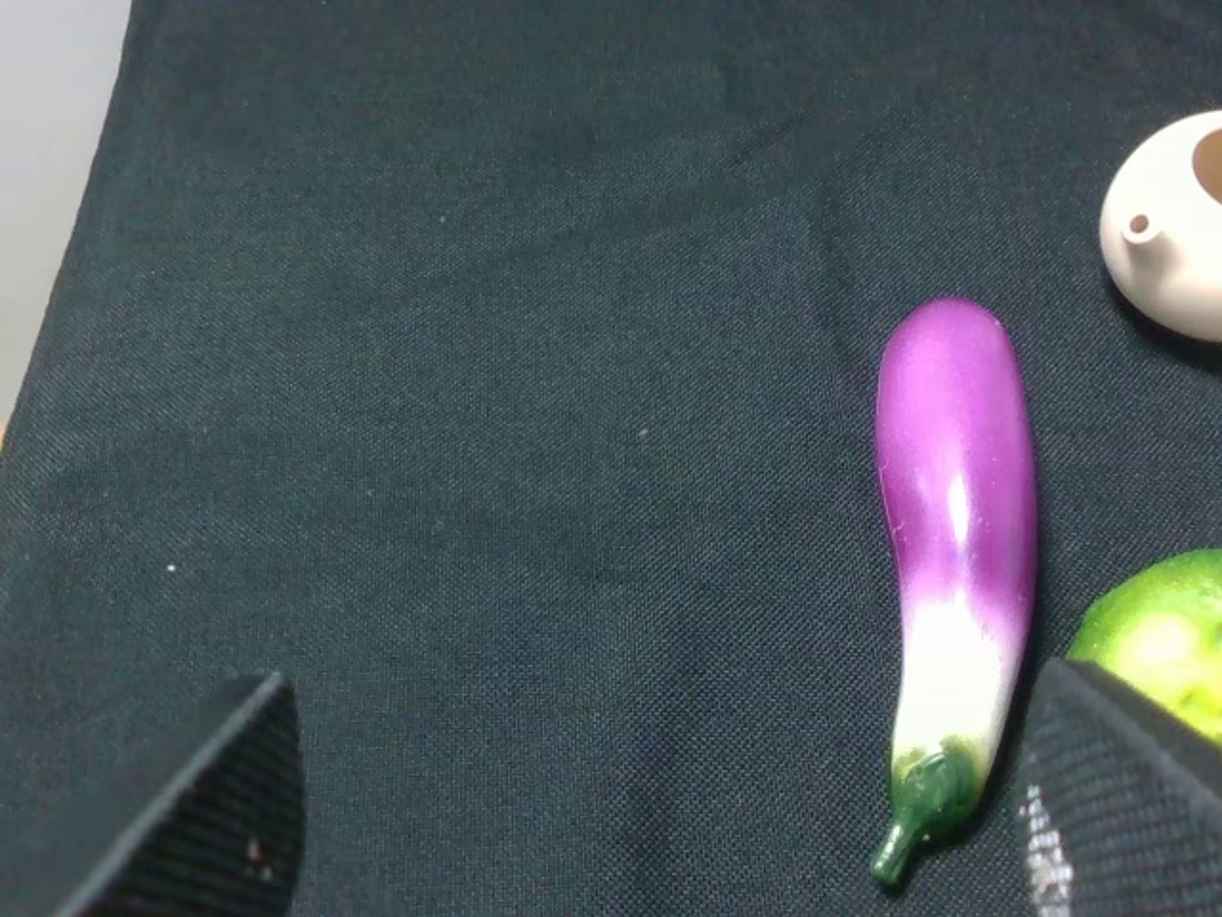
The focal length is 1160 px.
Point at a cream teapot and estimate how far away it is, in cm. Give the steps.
Position in the image: (1177, 220)
Edge pixels: (1160, 130), (1160, 323)
Apparent size = 323 - 130 = 193 px
Actual size ~ 7.0 cm
Distance from the camera = focal length * actual size / apparent size = 1160 * 7.0 / 193 = 42.1 cm
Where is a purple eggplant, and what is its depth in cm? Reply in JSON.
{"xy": [953, 516], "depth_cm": 35.6}
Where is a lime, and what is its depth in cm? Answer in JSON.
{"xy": [1165, 629], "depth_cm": 32.3}
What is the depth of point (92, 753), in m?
0.364
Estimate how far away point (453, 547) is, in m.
0.400
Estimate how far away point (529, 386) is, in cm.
43.4
